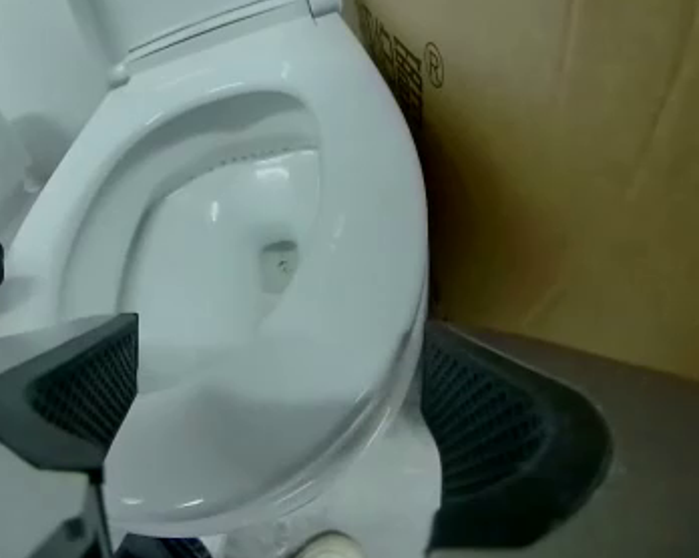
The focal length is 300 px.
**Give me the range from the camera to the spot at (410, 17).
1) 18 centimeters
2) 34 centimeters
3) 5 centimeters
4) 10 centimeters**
1)

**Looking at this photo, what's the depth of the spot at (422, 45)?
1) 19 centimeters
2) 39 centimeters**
1)

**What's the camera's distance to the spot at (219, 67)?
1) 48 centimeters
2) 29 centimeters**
2)

